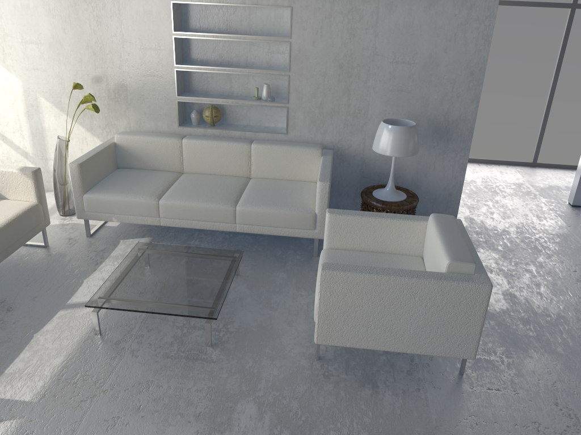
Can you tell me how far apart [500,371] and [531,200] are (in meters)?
2.76

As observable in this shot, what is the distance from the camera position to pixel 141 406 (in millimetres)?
2337

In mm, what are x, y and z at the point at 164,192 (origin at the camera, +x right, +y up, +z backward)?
(-946, 185, -3770)

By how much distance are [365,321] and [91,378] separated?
1.38 meters

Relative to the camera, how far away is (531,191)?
5140 millimetres

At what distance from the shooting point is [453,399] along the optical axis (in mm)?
2460

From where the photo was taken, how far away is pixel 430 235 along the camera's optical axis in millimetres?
2768

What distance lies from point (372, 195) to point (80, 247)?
2.24 metres

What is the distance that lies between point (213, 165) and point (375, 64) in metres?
1.52

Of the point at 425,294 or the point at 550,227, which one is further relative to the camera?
the point at 550,227

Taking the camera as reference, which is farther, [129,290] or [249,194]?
[249,194]

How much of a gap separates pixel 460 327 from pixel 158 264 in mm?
1816

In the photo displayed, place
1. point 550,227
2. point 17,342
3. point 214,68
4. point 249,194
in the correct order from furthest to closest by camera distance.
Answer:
point 550,227, point 214,68, point 249,194, point 17,342

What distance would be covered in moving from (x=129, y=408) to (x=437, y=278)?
1.55m

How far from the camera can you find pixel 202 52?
4203mm

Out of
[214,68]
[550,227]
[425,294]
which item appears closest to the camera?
[425,294]

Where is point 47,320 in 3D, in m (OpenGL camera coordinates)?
(-1.40, -0.60, -2.90)

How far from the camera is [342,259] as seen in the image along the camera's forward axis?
9.52 feet

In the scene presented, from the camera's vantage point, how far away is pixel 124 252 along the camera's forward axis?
3655mm

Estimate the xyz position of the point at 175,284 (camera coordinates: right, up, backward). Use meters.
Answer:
(-0.67, -0.39, -2.95)

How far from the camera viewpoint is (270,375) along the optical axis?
2563 mm

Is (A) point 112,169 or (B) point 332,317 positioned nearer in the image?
(B) point 332,317

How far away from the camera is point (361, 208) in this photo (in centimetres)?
398
